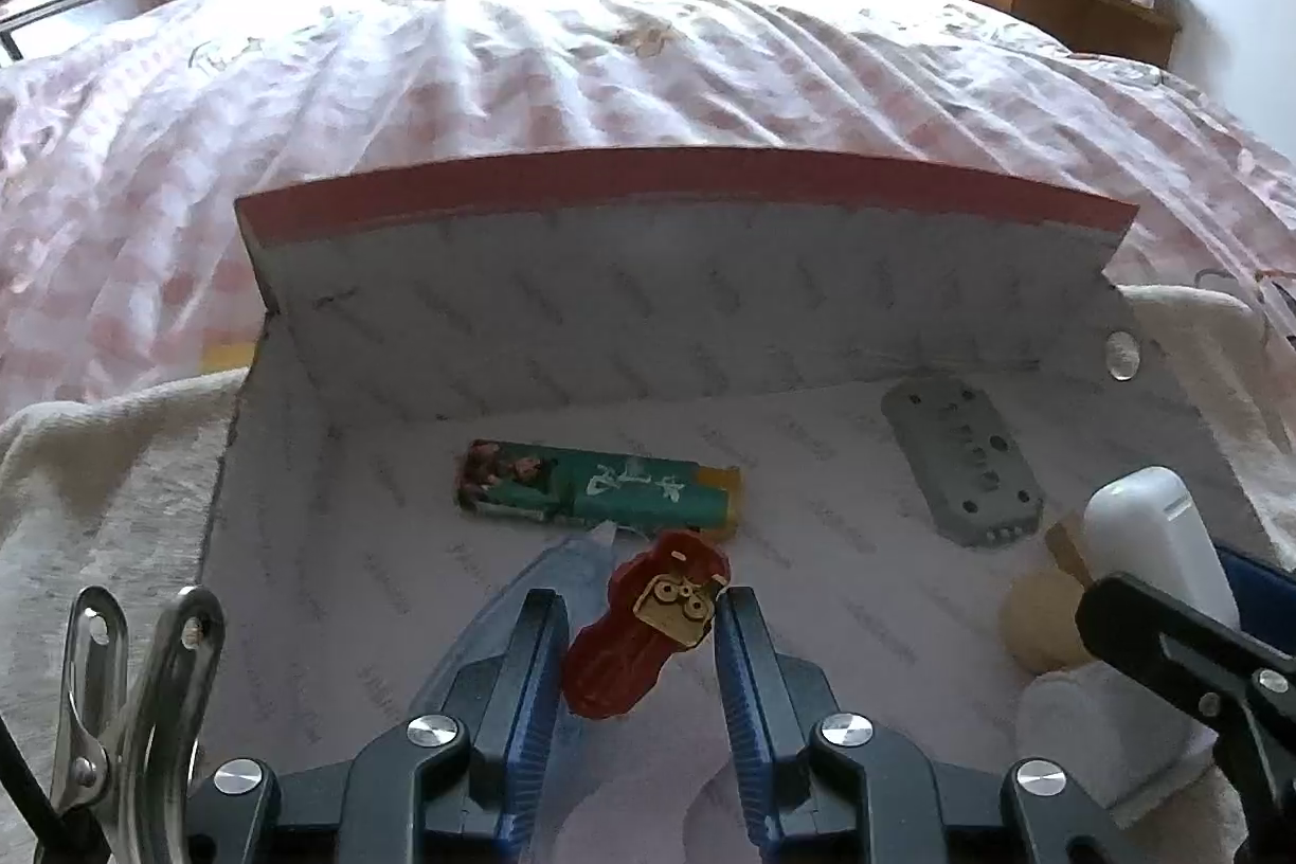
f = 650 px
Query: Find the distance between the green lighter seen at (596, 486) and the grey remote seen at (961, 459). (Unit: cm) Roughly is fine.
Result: about 12 centimeters
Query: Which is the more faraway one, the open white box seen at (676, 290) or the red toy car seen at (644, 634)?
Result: the open white box
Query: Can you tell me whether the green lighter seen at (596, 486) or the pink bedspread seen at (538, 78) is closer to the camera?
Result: the green lighter
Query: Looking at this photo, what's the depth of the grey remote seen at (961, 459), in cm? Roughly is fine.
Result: about 20 centimeters
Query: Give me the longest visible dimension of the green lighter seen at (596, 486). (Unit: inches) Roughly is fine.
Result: about 3 inches
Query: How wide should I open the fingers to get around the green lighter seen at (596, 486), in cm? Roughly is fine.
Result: about 2 centimeters
